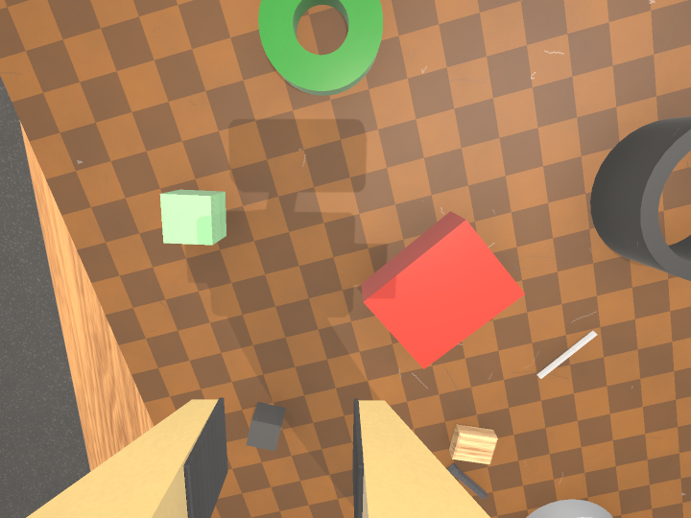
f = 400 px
Input: How far do I shift left or right to line up with the block at <440, 290>?
Output: Right 0.07 metres.
Input: how much further does the gripper need to advance to be level with the roll of tape at <321, 68>
Output: 0.18 metres.
Input: what move, relative to the hand itself, reaches the block at <473, 444>
Output: Right 0.11 metres; down 0.15 metres; forward 0.19 metres.
Input: With respect to the gripper, is the hex key at <466, 481> located on the left or on the right?
Output: Right.
Input: Compute the left/right, up/down and forward/back components of the move to the block at <193, 217>, in the hand frame.
Output: Left 0.08 metres; up 0.03 metres; forward 0.17 metres.
Input: I want to know the distance between the gripper fingertips and the cube at <266, 426>.
Output: 0.23 metres.
Input: After going 0.1 metres forward, am I still short of the hex key at <466, 481>? Write 1 for yes and 0 for no.
Output: 1
Input: What is the depth value of the block at <440, 290>?
Output: 0.25 metres.
